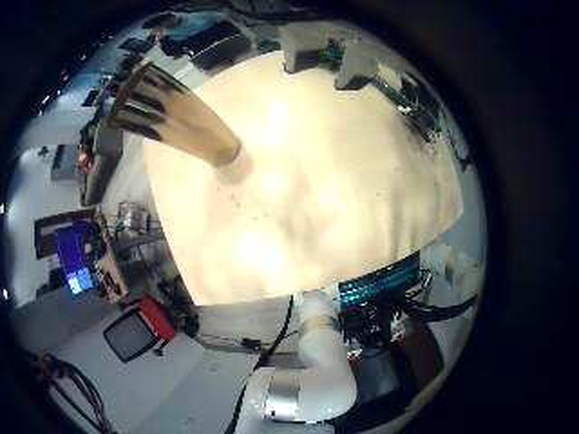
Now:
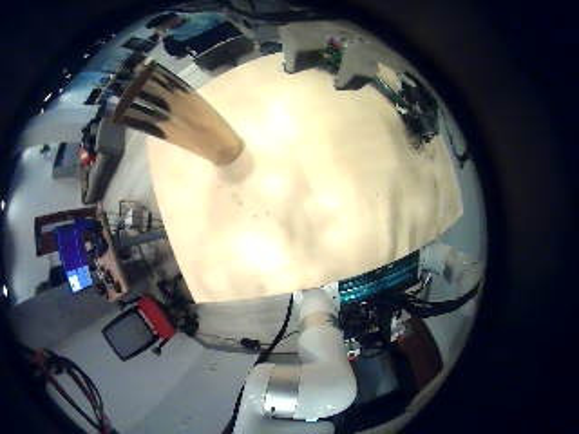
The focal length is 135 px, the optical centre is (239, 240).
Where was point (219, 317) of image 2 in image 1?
[220, 317]
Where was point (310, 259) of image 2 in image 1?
[310, 260]
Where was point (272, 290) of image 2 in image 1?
[271, 292]
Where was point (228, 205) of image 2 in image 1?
[227, 206]
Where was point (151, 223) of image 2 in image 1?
[149, 224]
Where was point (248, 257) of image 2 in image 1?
[248, 259]
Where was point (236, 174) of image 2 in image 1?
[234, 175]
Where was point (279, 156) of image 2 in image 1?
[278, 156]
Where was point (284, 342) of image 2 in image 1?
[285, 342]
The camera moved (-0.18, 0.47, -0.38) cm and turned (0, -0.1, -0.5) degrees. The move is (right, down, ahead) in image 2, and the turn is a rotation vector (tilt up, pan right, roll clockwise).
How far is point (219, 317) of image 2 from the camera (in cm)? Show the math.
Match in image 1: (220, 317)
Lens distortion: too large to triangulate
Estimated depth ≈ 143.1 cm
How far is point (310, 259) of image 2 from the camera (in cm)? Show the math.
Match in image 1: (310, 260)
Lens distortion: small
Without the rotation = (310, 260) rotated by (0, 0.1, 0.5) degrees = (310, 261)
Disparity in y = 261 - 259 = 2 px, too small to triangulate
Estimated depth ≈ 30.8 cm
